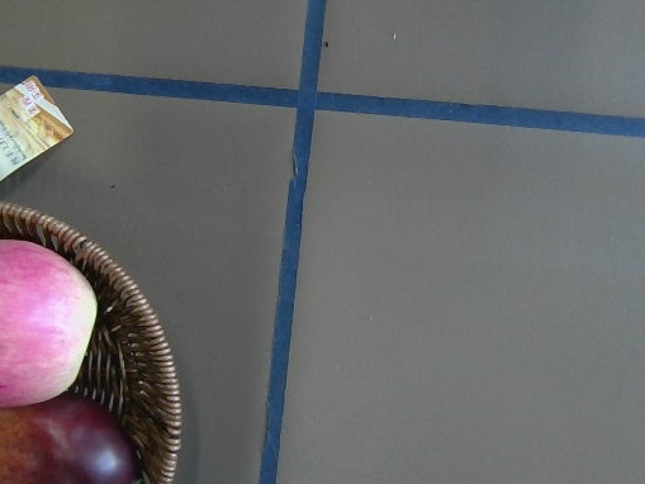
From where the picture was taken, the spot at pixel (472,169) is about 32.9 cm away.
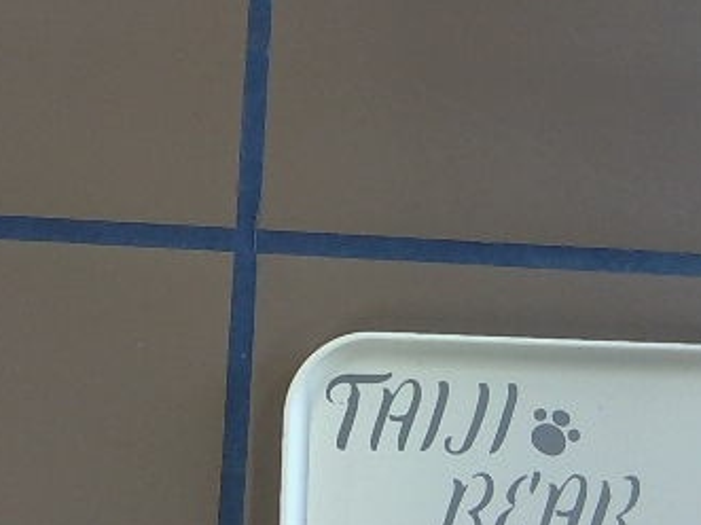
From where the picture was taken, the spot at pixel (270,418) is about 40.3 cm away.
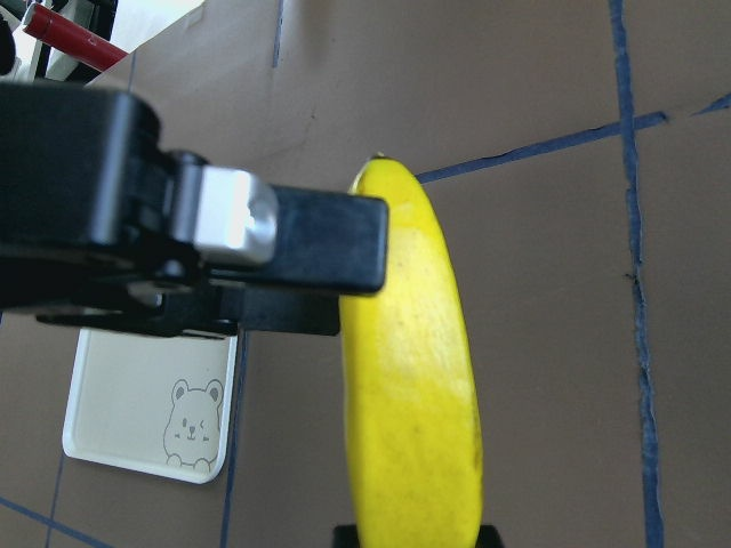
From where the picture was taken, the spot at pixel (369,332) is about 12.1 cm away.
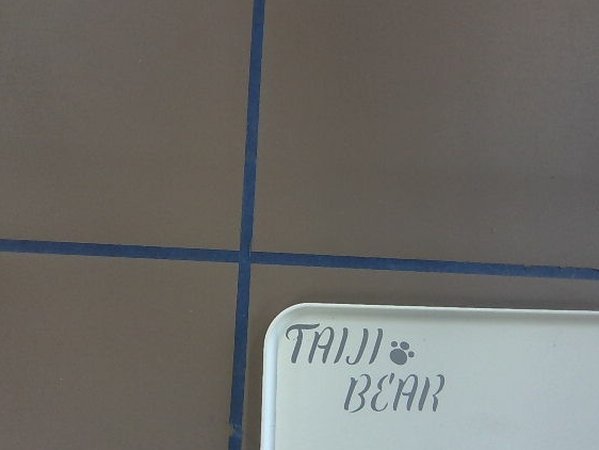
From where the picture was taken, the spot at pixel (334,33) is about 43.0 cm away.
